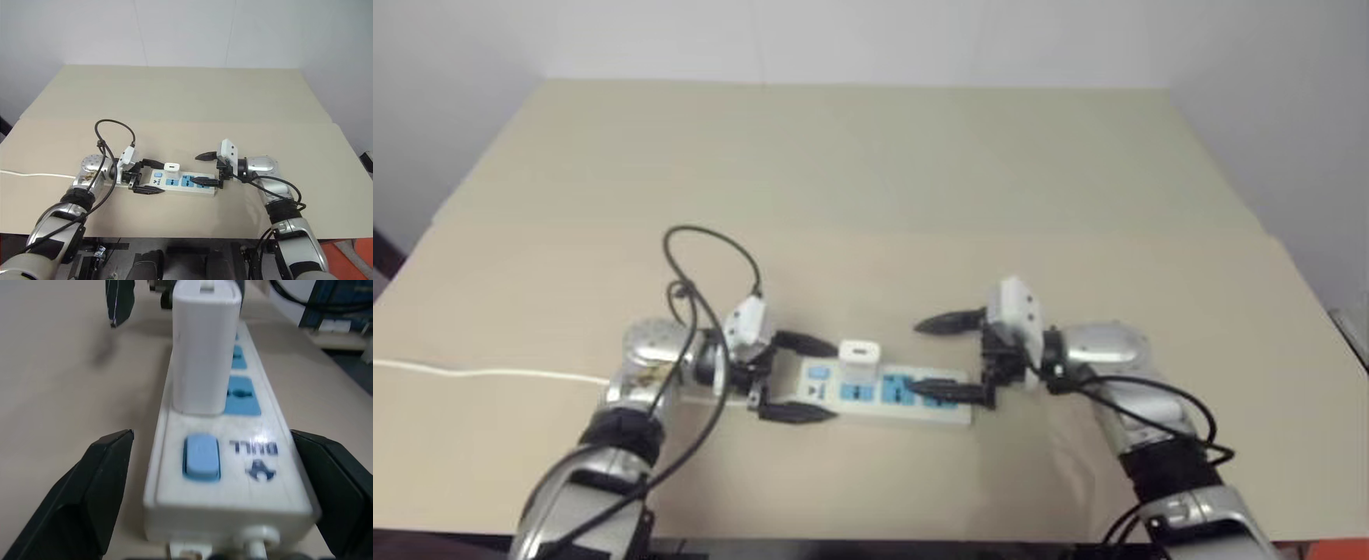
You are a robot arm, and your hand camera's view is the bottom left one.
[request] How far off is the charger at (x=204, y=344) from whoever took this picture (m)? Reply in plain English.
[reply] In camera coordinates, the charger at (x=204, y=344) has a depth of 0.084 meters.
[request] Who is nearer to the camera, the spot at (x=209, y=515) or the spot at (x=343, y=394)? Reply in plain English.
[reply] From the camera's viewpoint, the closer of the spot at (x=209, y=515) and the spot at (x=343, y=394) is the spot at (x=209, y=515).
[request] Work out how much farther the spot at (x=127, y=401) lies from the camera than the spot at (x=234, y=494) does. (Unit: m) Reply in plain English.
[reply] The spot at (x=127, y=401) sits deeper in the scene than the spot at (x=234, y=494), by 0.081 meters.
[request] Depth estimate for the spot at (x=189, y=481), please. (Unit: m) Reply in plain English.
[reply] Measured from the camera, the spot at (x=189, y=481) is 0.080 meters away.
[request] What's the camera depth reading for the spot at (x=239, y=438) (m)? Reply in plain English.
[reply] The depth of the spot at (x=239, y=438) is 0.095 meters.
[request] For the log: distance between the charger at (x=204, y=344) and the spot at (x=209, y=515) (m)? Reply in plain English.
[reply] The real-world distance between the charger at (x=204, y=344) and the spot at (x=209, y=515) is approximately 0.060 meters.
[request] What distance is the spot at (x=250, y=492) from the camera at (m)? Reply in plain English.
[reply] The depth of the spot at (x=250, y=492) is 0.077 meters.
